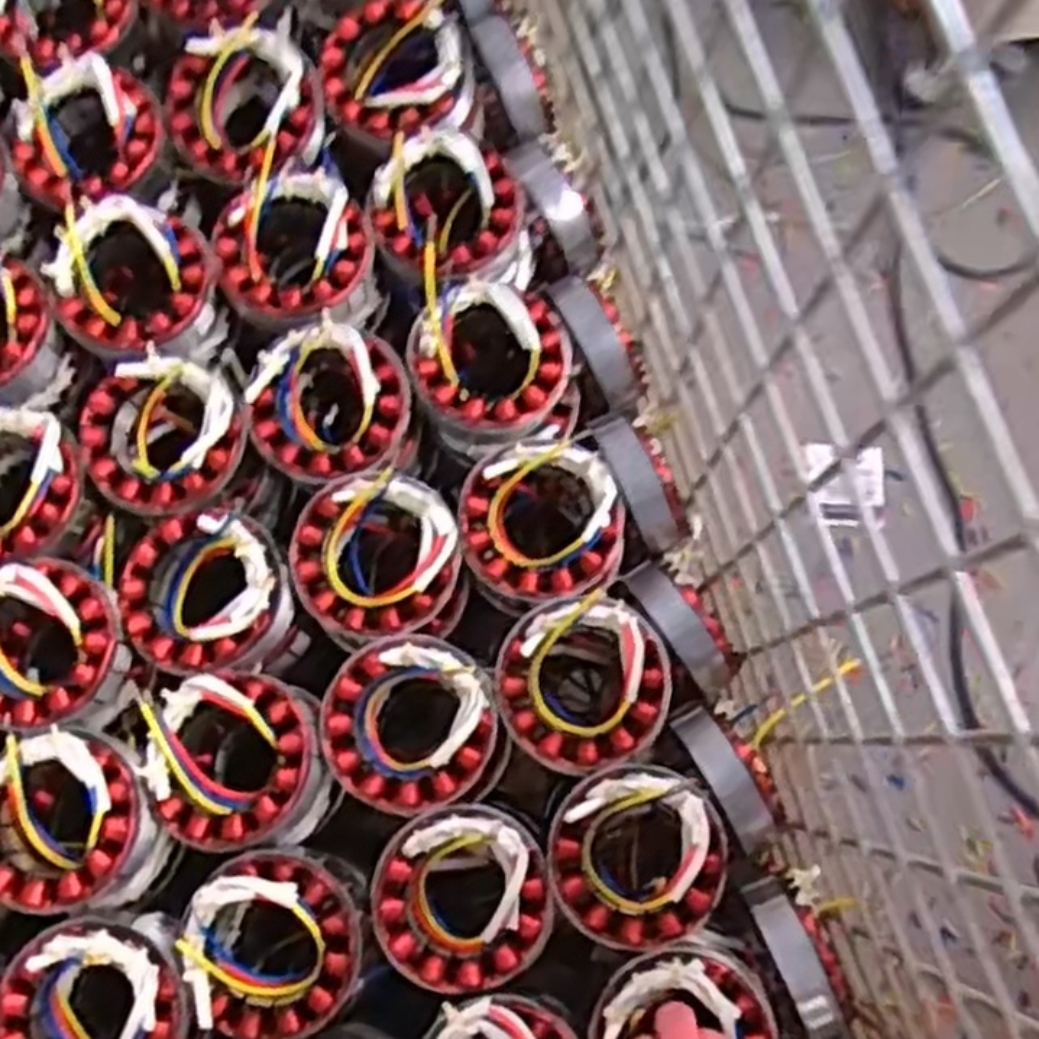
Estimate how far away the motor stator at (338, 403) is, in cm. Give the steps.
Edge pixels: (244, 403), (411, 403)
Real size ~ 9.2 cm
Size in the image = 411 - 244 = 167 px
Focal length ~ 1100 px
Distance = focal length * real size / size in the image = 1100 * 9.2 / 167 = 60.6 cm
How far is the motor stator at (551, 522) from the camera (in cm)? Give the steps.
Edge pixels: (459, 522), (625, 522)
Real size ~ 9.1 cm
Size in the image = 625 - 459 = 166 px
Distance = focal length * real size / size in the image = 1100 * 9.1 / 166 = 60.3 cm
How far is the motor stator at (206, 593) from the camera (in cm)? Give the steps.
Edge pixels: (117, 593), (292, 593)
Real size ~ 9.2 cm
Size in the image = 292 - 117 = 175 px
Distance = focal length * real size / size in the image = 1100 * 9.2 / 175 = 57.8 cm
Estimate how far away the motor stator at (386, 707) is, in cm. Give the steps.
Edge pixels: (412, 635), (411, 817)
Real size ~ 9.4 cm
Size in the image = sqrt((412 - 411)**2 + (817 - 635)**2) = 182 px
Distance = focal length * real size / size in the image = 1100 * 9.4 / 182 = 56.8 cm
